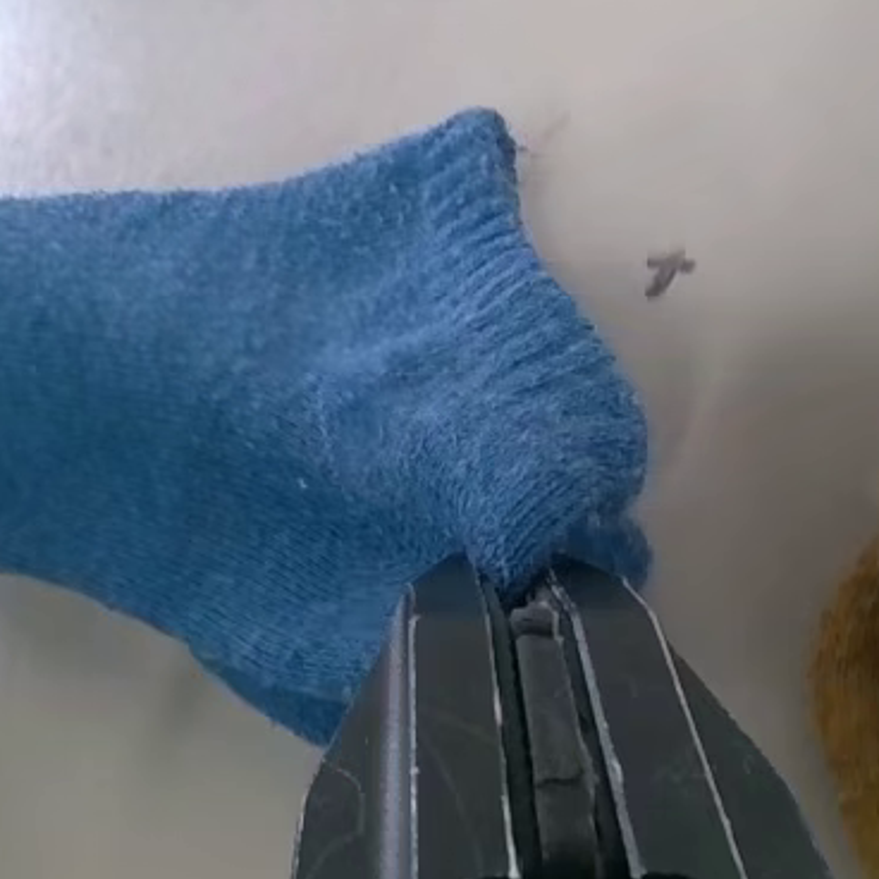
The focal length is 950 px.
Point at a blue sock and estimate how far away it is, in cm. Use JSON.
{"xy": [218, 414], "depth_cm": 13.6}
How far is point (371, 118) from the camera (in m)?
0.188
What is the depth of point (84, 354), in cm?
14.9
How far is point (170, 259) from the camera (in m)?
0.149
